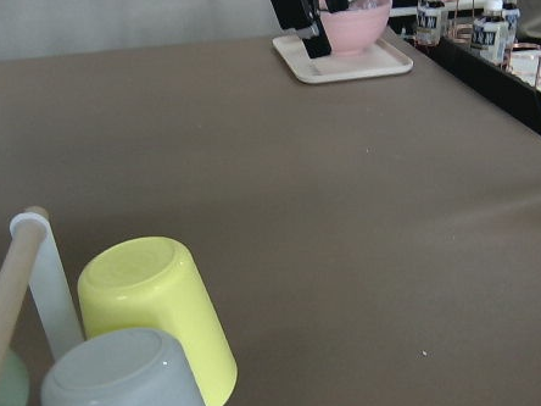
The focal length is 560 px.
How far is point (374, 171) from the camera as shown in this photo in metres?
0.690

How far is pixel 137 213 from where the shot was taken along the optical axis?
2.105 ft

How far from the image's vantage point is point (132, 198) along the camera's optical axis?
26.49 inches

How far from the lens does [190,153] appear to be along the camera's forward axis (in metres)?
0.770

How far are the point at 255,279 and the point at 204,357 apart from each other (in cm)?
24.1

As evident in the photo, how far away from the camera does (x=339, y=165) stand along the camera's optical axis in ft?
2.338

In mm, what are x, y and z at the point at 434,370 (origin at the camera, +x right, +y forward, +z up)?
(121, 417, -123)

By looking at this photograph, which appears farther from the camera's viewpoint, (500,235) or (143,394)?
(500,235)

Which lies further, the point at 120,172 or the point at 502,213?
the point at 120,172

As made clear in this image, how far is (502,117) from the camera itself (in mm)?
808

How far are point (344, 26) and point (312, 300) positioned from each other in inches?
28.10

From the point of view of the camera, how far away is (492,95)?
0.861m

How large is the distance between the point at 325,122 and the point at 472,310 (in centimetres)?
42.8

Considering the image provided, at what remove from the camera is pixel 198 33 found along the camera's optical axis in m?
1.856

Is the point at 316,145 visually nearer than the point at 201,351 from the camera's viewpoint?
No

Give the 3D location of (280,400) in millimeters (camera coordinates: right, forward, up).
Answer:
(7, 405, -140)

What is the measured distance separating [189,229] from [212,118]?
0.313 metres

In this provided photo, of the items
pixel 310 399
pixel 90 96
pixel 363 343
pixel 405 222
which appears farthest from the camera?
pixel 90 96

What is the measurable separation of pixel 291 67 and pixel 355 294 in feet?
2.135

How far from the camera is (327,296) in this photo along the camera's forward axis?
1.631 feet

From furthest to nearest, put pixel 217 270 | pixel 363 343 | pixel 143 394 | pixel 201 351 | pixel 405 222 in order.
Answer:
pixel 405 222
pixel 217 270
pixel 363 343
pixel 201 351
pixel 143 394

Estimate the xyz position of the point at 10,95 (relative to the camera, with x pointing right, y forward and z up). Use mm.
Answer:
(-475, 1032, 196)

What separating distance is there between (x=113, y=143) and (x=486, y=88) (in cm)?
57.8
